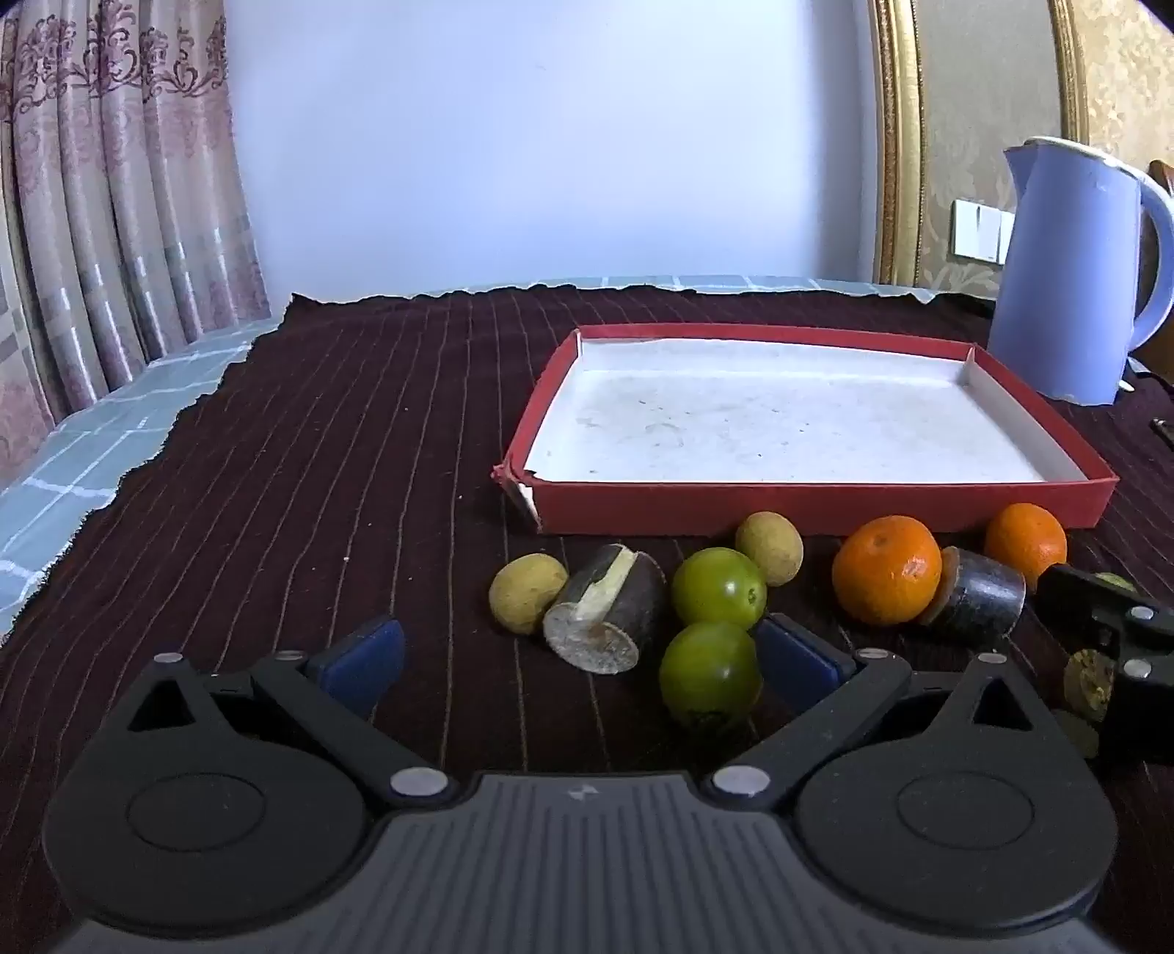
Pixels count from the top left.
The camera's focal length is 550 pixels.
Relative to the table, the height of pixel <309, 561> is 0.0 cm.
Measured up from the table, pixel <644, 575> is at 2.5 cm.
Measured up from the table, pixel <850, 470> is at 0.0 cm.
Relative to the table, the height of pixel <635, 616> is 2.3 cm.
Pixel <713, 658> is 2.6 cm above the table.
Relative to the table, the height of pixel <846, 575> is 1.9 cm.
